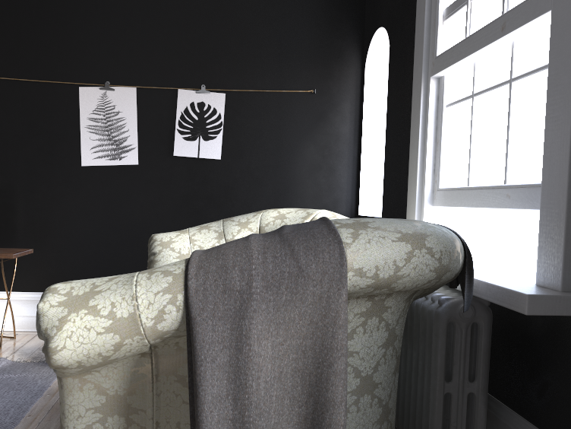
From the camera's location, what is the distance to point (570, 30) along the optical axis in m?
2.20

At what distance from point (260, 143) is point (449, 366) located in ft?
11.6

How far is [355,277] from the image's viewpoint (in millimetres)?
1706

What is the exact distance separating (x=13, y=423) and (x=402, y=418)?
1946 millimetres

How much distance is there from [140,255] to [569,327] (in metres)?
4.17

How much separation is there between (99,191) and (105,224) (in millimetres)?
282

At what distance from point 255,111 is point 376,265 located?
4.37m

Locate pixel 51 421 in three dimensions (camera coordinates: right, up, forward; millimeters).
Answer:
(-1198, -1061, 3484)

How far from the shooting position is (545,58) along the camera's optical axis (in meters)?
2.59

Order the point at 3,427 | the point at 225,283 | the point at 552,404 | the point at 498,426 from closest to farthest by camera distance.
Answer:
the point at 225,283 < the point at 552,404 < the point at 498,426 < the point at 3,427

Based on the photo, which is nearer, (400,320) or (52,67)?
(400,320)

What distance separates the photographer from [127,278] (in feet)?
5.55

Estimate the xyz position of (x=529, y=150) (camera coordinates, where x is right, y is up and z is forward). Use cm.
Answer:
(99, 26, 269)

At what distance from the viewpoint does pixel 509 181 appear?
286 cm

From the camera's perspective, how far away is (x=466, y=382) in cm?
269

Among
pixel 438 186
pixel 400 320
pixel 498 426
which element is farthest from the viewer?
pixel 438 186

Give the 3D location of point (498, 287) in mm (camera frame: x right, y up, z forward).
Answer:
(742, -252, 2302)

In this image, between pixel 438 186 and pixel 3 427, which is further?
pixel 438 186

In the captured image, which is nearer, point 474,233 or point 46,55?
point 474,233

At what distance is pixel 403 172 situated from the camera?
4600mm

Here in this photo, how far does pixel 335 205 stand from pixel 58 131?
2.45 m

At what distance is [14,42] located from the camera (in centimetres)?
572

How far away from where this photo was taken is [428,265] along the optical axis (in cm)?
181
